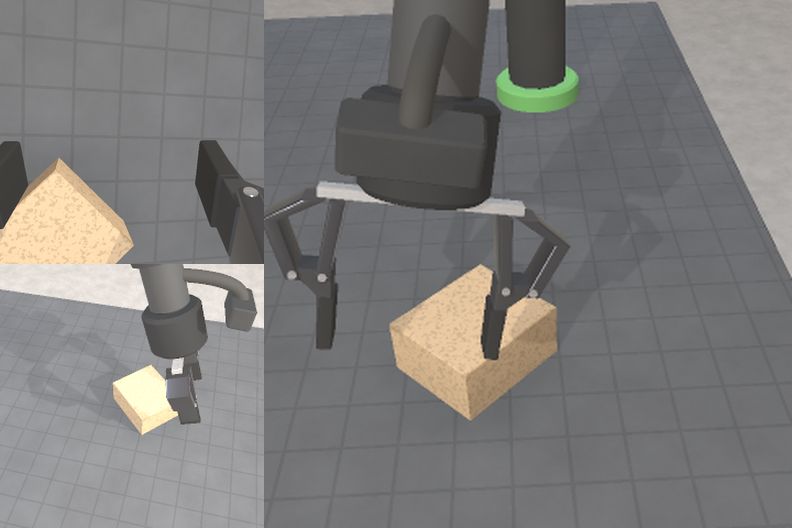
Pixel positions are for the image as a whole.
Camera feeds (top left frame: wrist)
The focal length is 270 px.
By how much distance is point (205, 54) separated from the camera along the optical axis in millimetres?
221

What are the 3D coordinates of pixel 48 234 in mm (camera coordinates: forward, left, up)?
(167, 51, -63)

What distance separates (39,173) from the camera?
203 millimetres

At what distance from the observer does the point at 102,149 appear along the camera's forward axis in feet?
0.69

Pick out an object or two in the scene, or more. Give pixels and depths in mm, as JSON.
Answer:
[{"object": "box", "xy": [51, 242], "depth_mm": 168}]

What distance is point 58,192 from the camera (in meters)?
0.17

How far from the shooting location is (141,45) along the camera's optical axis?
209 millimetres

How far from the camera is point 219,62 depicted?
0.22 meters

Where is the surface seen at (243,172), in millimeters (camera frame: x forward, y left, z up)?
(238, -97, -36)

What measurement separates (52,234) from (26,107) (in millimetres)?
90

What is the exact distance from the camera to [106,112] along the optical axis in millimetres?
209

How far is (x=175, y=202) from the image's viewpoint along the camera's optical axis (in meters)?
0.23
